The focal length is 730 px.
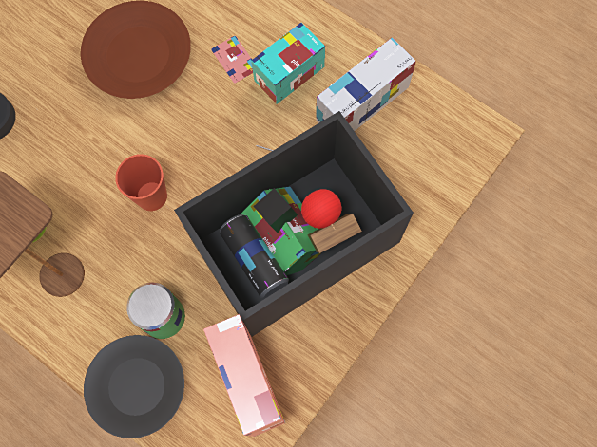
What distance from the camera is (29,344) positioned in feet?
3.975

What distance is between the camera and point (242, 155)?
1.304 metres

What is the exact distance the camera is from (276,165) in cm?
115.8

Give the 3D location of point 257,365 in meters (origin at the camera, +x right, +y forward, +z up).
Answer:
(-0.057, 0.993, -0.195)

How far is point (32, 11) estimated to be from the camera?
1.396 meters

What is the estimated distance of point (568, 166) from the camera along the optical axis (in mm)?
2287

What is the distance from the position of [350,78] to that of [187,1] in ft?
1.267

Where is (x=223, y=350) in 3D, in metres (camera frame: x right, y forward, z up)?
(-0.103, 1.000, -0.175)

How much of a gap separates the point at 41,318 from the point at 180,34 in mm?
572

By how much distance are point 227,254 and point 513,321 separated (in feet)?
3.934

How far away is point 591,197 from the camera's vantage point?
2256 mm

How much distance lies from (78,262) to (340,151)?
19.16 inches

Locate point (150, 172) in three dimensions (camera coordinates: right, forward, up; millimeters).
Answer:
(-255, 1250, 88)

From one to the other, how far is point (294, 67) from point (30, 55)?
50.9cm

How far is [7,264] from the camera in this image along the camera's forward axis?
0.950 meters

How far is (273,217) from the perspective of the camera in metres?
1.125

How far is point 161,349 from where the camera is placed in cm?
118.8
